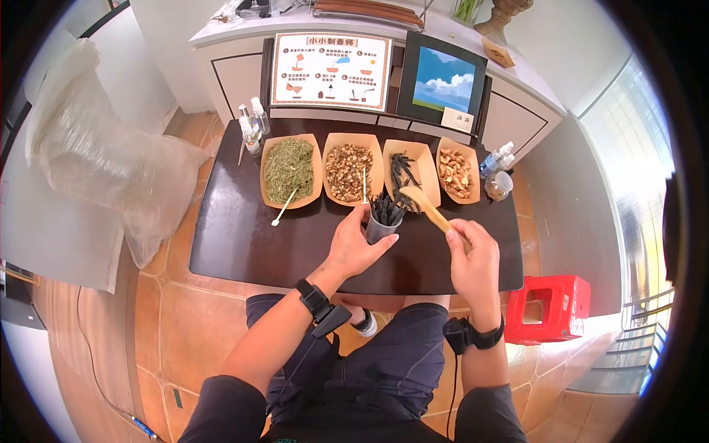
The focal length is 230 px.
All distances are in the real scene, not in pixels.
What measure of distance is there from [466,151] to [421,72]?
23.4 cm

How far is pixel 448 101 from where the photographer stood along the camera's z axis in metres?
0.472

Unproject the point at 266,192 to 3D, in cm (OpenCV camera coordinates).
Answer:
(-13.5, -7.3, 42.2)

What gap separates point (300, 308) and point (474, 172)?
0.490m

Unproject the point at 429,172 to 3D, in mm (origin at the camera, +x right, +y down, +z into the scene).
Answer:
(204, -125, 454)

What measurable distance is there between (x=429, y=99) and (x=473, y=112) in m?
0.141

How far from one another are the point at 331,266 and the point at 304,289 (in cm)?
5.8

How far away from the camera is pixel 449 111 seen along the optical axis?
19.20 inches

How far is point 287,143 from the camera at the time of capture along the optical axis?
1.463 ft

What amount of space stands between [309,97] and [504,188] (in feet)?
1.735

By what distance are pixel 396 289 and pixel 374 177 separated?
11.05 inches

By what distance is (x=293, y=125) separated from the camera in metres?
0.959

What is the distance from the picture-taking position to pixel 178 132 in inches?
45.37

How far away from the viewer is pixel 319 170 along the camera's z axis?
0.440 meters

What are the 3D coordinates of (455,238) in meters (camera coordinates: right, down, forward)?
(0.165, 0.012, 0.284)

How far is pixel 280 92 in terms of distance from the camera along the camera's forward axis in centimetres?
48.7

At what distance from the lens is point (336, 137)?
18.49 inches

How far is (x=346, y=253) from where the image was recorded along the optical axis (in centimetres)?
36.1
